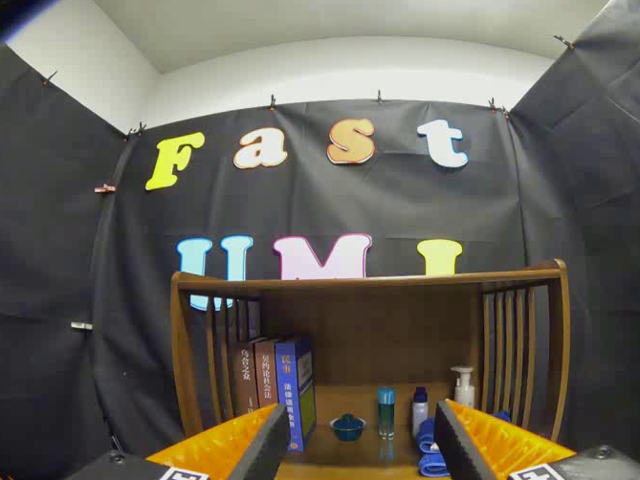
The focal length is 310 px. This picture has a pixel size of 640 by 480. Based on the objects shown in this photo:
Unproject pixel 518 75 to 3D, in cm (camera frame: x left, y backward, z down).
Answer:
(-121.7, -146.5, -131.6)

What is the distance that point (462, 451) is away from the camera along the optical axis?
79mm

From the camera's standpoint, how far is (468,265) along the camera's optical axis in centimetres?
100.4

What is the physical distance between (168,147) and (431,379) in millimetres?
1549

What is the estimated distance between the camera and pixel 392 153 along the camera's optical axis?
1.237 m

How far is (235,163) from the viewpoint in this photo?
129.8 cm

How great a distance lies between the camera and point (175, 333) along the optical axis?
0.375 m

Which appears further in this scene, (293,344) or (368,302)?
(368,302)

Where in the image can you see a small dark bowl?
[347,426]

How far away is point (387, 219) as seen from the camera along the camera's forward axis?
1119 millimetres

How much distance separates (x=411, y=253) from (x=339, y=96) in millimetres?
1049

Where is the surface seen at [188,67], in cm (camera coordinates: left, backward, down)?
(111.4, -200.8, -164.1)

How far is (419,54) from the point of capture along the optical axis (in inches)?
64.29

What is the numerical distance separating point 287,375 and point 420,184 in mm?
954

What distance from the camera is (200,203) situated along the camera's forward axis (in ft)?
4.040

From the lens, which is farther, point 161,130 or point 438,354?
point 161,130

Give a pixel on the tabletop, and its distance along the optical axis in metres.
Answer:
[355, 474], 0.368 metres

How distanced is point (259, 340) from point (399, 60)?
1.931 metres

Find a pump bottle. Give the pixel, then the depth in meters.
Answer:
[463,386], 0.515 meters

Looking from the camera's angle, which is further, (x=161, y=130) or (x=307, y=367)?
(x=161, y=130)

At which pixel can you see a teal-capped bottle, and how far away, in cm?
(386, 412), 52.2 cm
